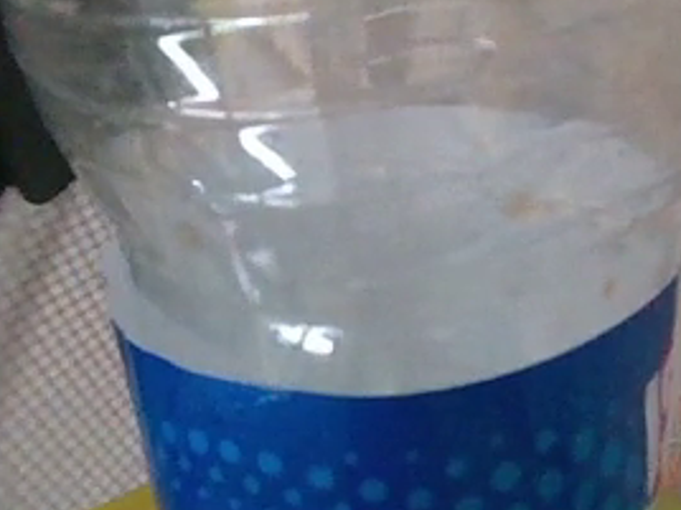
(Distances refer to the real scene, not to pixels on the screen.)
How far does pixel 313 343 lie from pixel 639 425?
0.072ft

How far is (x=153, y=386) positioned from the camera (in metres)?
0.06

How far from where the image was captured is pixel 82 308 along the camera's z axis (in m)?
0.21

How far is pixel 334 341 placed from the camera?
5.7 cm

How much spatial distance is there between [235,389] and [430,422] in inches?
0.45

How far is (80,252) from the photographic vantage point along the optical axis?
0.20 meters

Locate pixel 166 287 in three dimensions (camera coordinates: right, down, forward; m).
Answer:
(-0.011, 0.002, 0.062)

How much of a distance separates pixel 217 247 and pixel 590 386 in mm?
23

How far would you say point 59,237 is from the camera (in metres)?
0.20

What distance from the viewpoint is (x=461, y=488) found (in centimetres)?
5.6

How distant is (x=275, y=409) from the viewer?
0.187 feet

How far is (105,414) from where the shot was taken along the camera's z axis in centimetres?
21.4

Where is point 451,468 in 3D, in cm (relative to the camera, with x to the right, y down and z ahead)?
(0.6, 1.2, 5.6)

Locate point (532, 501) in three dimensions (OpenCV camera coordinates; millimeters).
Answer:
(11, 14, 57)

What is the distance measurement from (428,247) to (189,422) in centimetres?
1.8

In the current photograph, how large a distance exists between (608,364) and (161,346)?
0.087 feet

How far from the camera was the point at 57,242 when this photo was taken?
0.20 meters
